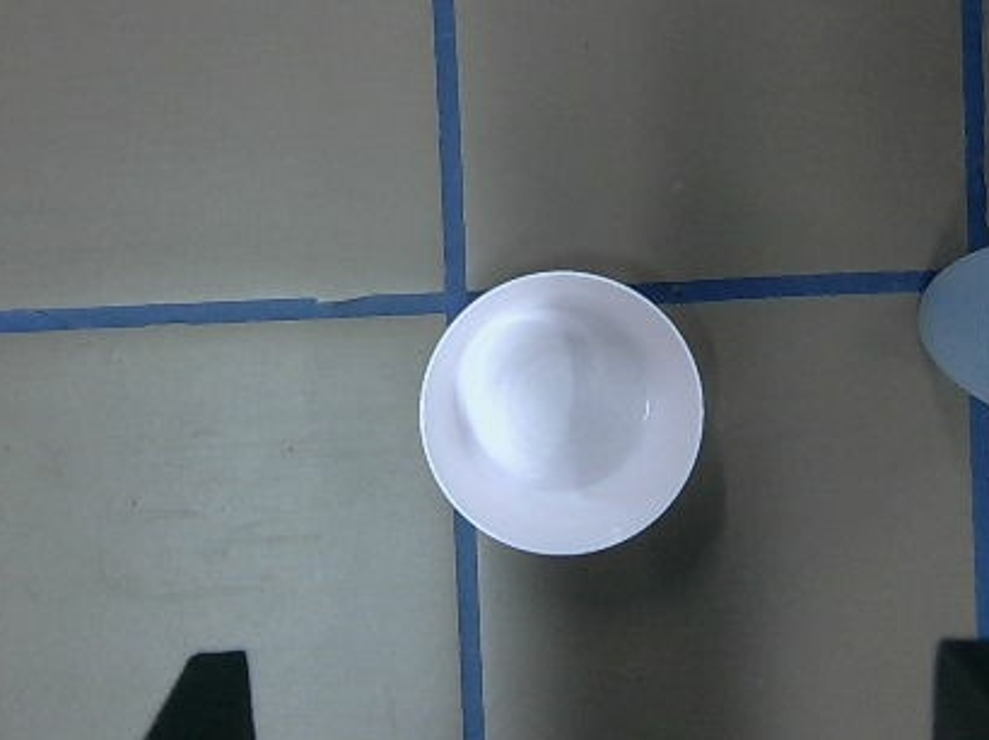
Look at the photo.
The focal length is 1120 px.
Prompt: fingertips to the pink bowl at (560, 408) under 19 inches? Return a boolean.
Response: True

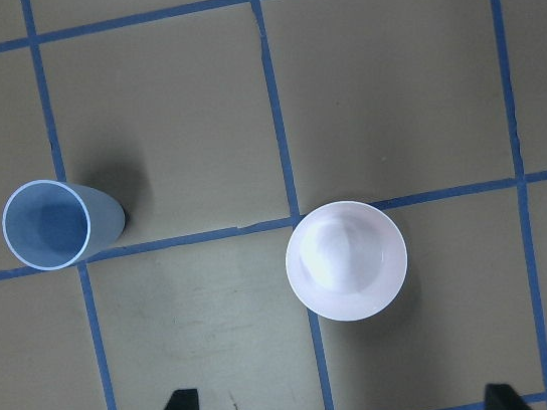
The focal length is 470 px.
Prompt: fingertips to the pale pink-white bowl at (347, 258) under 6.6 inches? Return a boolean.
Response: False

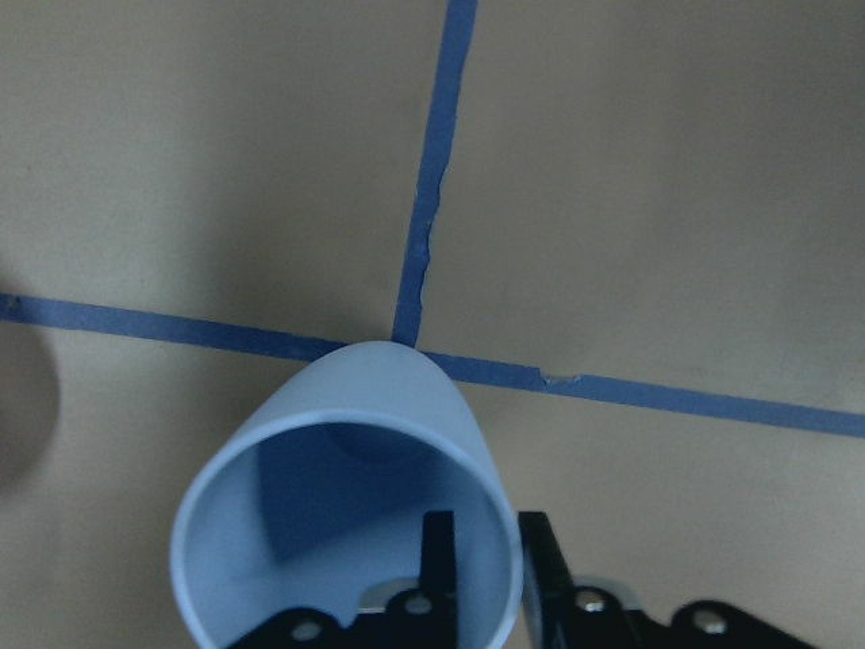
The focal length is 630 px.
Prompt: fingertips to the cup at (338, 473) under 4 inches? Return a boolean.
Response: True

